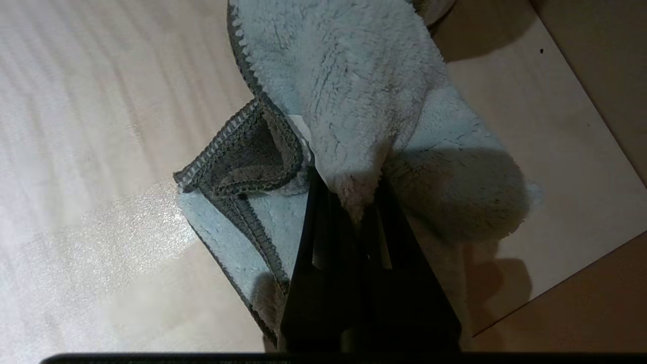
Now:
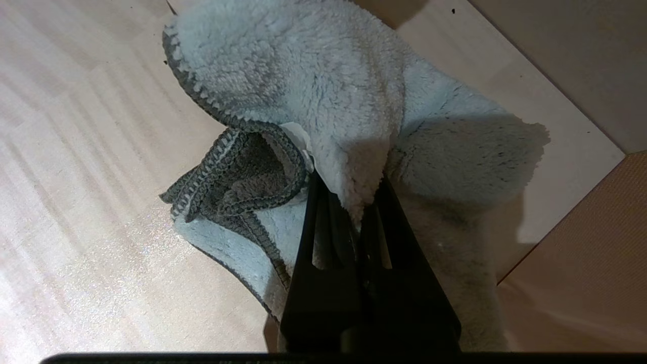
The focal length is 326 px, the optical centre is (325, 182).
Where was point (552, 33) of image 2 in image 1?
[633, 93]
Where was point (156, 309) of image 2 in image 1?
hidden
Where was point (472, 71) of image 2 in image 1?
[545, 109]
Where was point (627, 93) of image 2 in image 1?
out of view
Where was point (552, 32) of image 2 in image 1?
[633, 92]
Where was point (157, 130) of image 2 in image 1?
hidden
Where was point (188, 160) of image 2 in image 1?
hidden
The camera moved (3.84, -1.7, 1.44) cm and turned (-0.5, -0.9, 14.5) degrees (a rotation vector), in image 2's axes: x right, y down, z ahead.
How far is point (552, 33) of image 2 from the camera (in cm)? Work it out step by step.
Same point in image 1: (633, 93)
Lens distortion: small
With the camera's turn undone = (633, 93) rotated by (0.5, 0.9, -14.5) degrees = (611, 12)
Shift in x = 611 - 552 = 59 px
Pixels from centre = 611 - 325 = 286 px
Depth = (focal length * move right - pixels from centre * move ahead) / shift = (326 * 3.84 - 286 * 1.44) / 59 = (1251.84 - 411.84) / 59 = 840 / 59 = 14.2 cm
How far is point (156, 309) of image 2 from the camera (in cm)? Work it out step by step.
Same point in image 1: hidden, so can't triangulate
Depth by eye: about 15.4 cm
